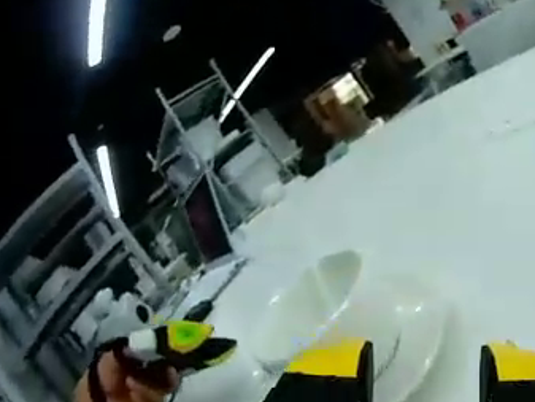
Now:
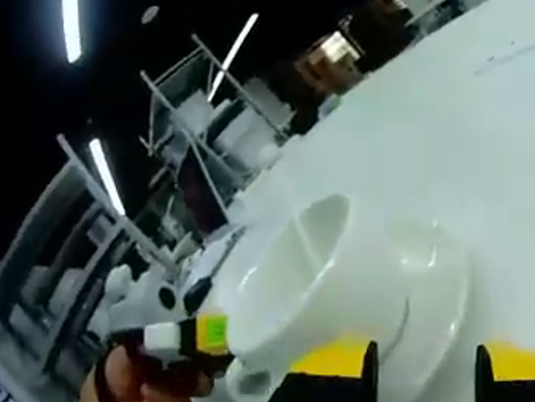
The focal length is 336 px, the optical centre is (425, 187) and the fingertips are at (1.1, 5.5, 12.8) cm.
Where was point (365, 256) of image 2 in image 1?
[367, 300]
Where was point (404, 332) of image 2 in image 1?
[394, 356]
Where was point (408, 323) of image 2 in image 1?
[398, 351]
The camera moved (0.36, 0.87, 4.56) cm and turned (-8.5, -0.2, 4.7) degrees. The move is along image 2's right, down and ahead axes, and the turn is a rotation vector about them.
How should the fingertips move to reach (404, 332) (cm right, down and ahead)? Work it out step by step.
Match in image 1: (394, 356)
Lens distortion: too large to triangulate
Depth ≈ 13.6 cm
Right of the camera ≈ -0.9 cm
Down from the camera ≈ 6.3 cm
Offset = (right, down, depth) - fingertips = (-0.9, 6.3, 13.6) - (1.1, 5.5, 12.8) = (-2.0, 0.8, 0.8) cm
Would closing now pinch that exact spot? maybe
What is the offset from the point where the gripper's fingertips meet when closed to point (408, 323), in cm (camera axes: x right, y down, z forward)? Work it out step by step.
Match in image 1: (398, 351)
Lens distortion: too large to triangulate
Depth ≈ 13.9 cm
Right of the camera ≈ -0.7 cm
Down from the camera ≈ 6.0 cm
Offset = (right, down, depth) - fingertips = (-0.7, 6.0, 13.9) - (1.1, 5.5, 12.8) = (-1.8, 0.5, 1.1) cm
Would closing now pinch that exact spot? maybe
